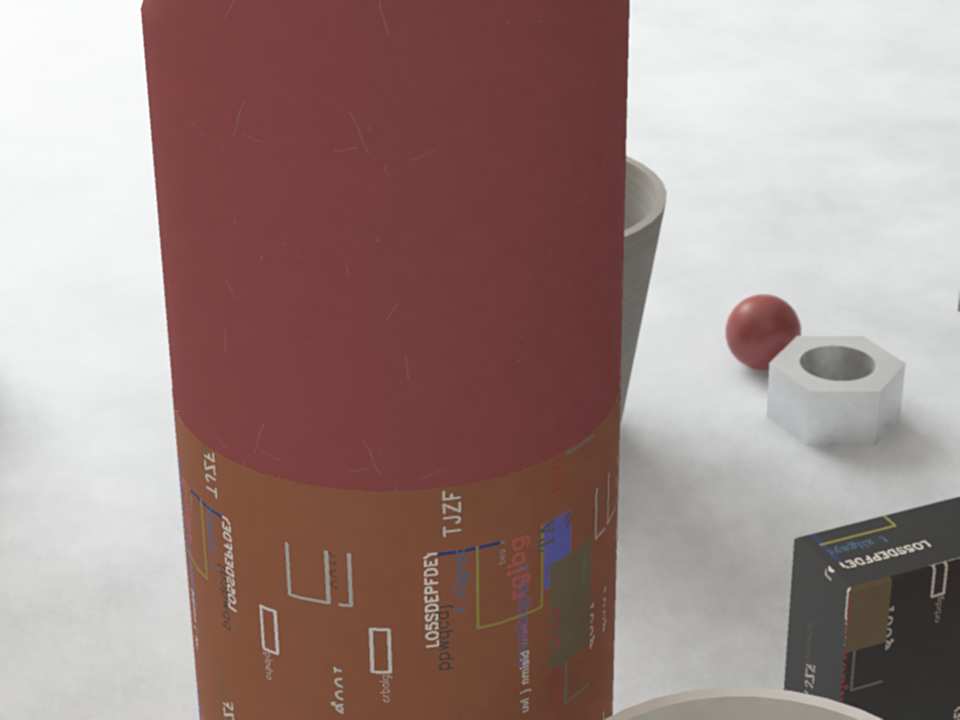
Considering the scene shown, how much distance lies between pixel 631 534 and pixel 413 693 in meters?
0.259

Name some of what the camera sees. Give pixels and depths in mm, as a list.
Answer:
- nut [835, 390]: 705 mm

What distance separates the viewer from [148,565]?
0.656 m

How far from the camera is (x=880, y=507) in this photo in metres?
0.681

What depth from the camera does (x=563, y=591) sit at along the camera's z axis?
0.421 m

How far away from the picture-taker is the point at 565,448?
1.335ft

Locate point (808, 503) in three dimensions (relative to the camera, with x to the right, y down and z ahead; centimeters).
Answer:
(10.2, 4.5, 68.3)

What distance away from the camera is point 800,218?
872mm

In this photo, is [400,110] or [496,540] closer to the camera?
[400,110]

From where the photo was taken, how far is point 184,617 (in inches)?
24.87

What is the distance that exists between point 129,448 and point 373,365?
13.72 inches

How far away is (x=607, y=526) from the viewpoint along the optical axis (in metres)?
0.432

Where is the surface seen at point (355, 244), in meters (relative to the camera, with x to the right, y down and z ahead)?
(-0.021, -0.020, 0.372)

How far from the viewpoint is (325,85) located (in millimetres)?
360

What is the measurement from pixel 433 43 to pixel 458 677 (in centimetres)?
12.5

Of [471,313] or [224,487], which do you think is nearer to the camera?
[471,313]

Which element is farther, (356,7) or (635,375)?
(635,375)
